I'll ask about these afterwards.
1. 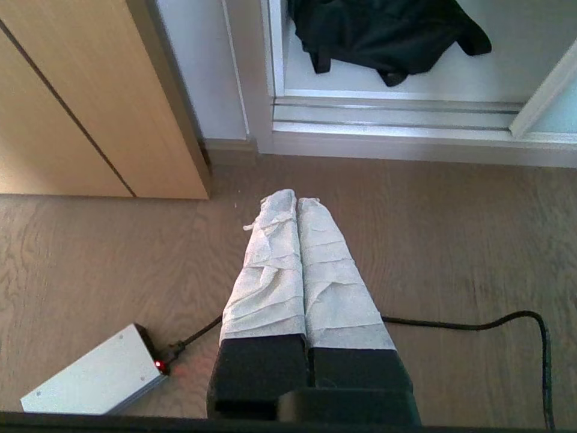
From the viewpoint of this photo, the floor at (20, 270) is 742 mm away.
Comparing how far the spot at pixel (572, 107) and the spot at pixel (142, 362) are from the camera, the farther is the spot at pixel (572, 107).
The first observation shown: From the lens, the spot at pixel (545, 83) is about 680 mm away.
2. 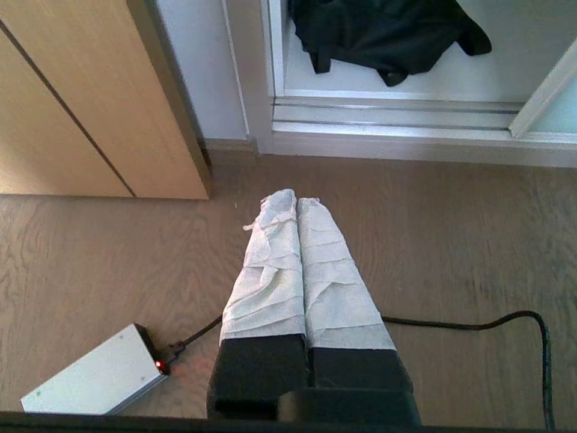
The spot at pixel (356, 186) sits 834 mm from the camera.
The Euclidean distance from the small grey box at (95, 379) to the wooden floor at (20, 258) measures 331 mm.
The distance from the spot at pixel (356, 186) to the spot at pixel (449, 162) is 208 mm.
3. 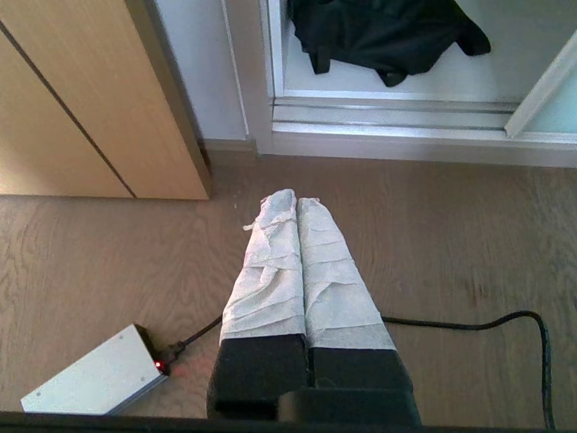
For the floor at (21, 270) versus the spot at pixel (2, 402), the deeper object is the floor at (21, 270).
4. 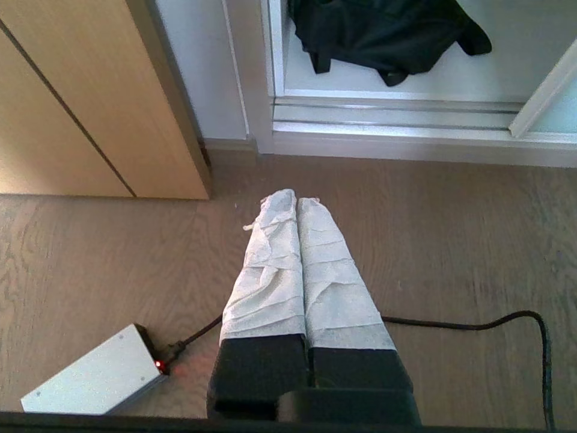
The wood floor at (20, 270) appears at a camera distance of 741 mm.
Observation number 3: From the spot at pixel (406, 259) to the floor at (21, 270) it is 766 mm.
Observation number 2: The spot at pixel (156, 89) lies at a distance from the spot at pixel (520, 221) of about 714 mm.
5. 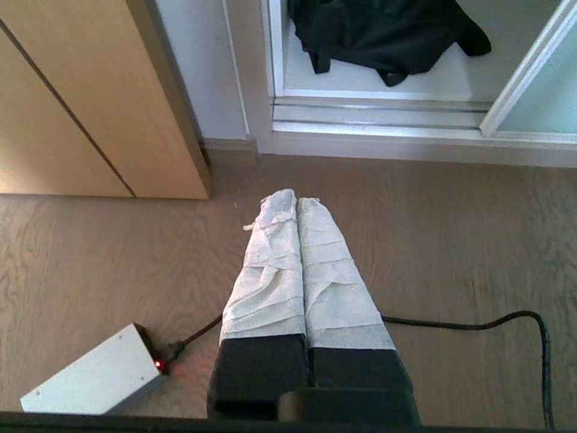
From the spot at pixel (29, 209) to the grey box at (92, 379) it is 421 mm.
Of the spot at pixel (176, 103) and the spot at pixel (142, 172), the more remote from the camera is the spot at pixel (142, 172).
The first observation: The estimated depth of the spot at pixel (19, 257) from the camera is 754 mm.
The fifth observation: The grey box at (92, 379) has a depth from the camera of 604 mm.
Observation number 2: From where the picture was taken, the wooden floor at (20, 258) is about 753 mm away.
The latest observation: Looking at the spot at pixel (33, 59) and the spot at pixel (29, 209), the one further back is the spot at pixel (29, 209).
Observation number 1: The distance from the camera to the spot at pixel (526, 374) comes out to 673 mm.
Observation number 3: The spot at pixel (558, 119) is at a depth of 750 mm.
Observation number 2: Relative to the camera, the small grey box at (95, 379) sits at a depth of 605 mm.
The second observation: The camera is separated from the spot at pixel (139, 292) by 727 mm.
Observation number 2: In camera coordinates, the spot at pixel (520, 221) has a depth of 797 mm.
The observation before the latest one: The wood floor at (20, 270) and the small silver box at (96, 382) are 314 mm apart.
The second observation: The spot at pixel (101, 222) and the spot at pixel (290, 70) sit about 519 mm from each other.
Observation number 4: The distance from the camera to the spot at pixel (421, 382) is 664 mm.
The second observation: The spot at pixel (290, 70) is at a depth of 854 mm.
